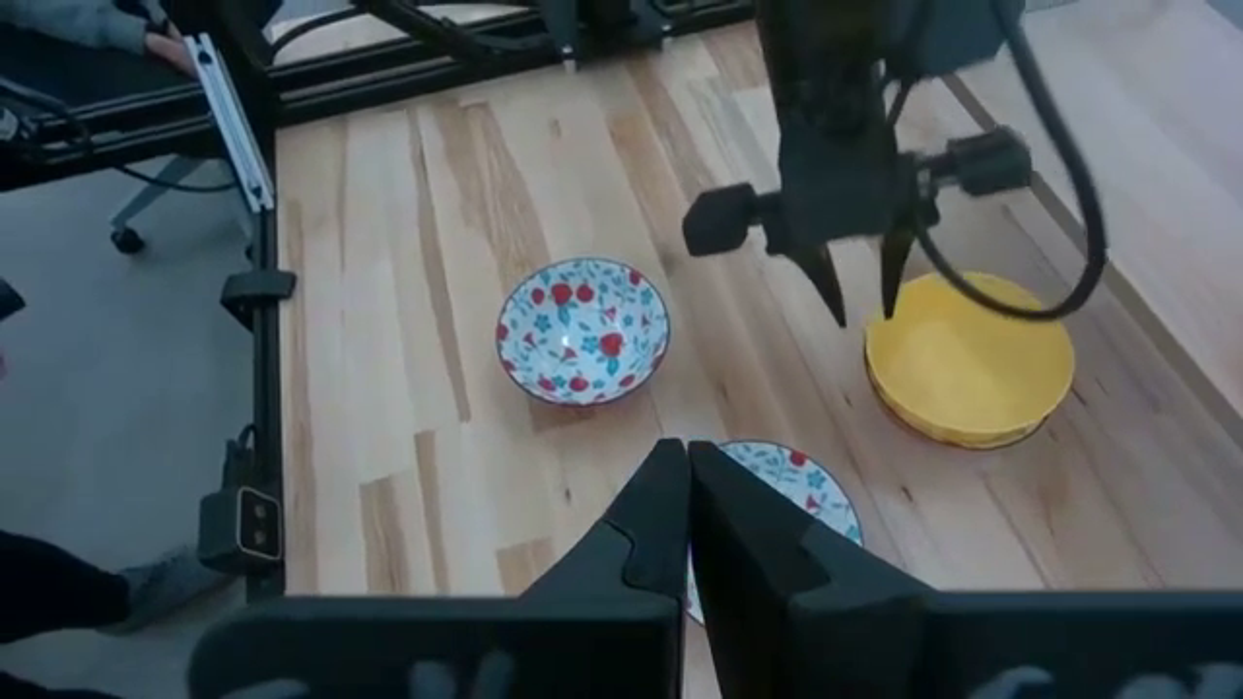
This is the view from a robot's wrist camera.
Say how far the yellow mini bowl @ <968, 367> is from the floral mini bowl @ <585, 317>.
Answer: That's roughly 27.7 centimetres.
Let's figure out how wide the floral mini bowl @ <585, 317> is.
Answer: roughly 12.2 centimetres
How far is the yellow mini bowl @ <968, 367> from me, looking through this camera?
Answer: Its depth is about 43.4 centimetres.
